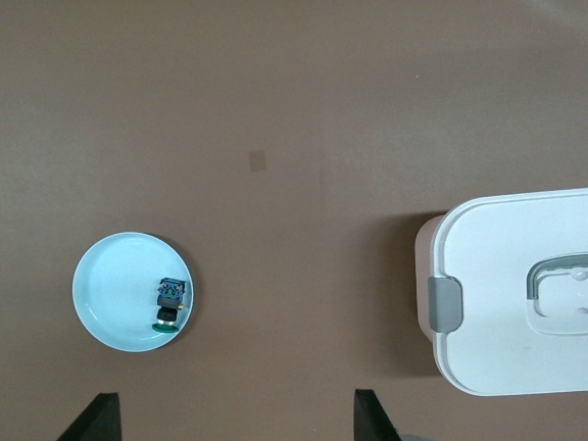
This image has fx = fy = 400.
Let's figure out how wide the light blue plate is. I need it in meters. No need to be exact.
My estimate is 0.18 meters.
